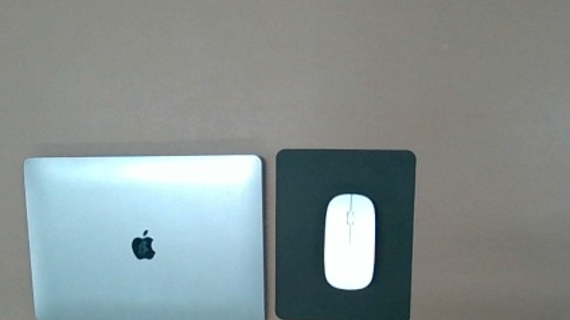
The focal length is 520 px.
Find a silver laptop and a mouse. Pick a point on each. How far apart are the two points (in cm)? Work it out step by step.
Silver laptop: pixel (145, 240), depth ≈ 64.2 cm
Mouse: pixel (351, 219), depth ≈ 60.6 cm
Difference across the image ≈ 25.2 cm
Depth difference = 64.2 - 60.6 = 3.6 cm
Straight-line distance = √(difference across the image² + depth difference²) = √(25.2² + 3.6²) = 25.5 cm
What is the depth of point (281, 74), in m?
0.609
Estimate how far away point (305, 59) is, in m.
0.604
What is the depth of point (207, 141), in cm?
62.8
